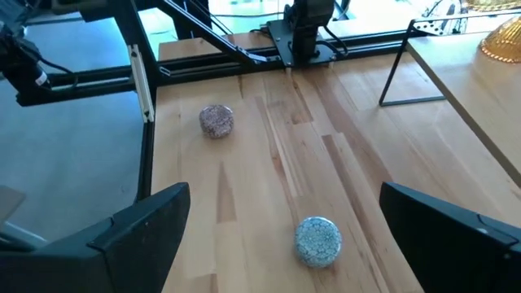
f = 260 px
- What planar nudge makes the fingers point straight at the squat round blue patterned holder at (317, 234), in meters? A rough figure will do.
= 0.06 right and 0.18 down
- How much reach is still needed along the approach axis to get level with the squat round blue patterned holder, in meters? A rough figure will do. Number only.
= 0.19
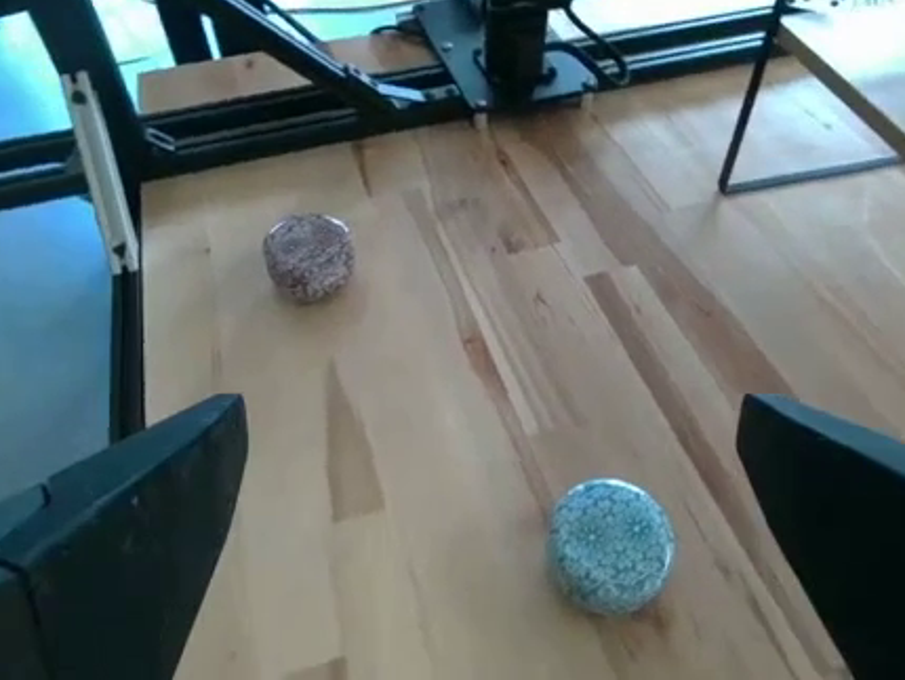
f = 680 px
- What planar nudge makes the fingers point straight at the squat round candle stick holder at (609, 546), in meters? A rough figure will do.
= 0.07 right and 0.18 down
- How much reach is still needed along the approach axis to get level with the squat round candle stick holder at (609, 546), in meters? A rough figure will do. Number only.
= 0.18
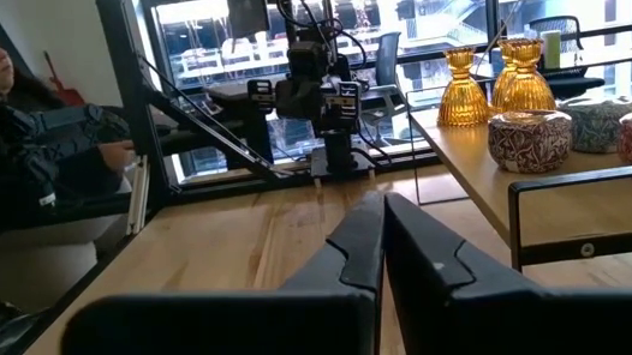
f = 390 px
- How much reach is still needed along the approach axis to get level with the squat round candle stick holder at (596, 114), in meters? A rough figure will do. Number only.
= 0.21
